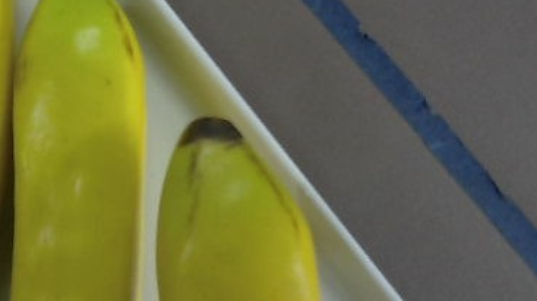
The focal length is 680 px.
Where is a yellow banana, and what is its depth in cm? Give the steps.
Position in the image: (78, 69)
Endpoints: (17, 204), (139, 215)
Span in pixels = √((139 − 17)² + (215 − 204)²) = 122 px
Physical span ≈ 2.8 cm
Depth = focal length × physical span / span in pixels = 680 × 2.8 / 122 = 15.6 cm
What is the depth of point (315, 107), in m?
0.216
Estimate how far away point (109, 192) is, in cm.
15.3
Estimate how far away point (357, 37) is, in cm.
22.3
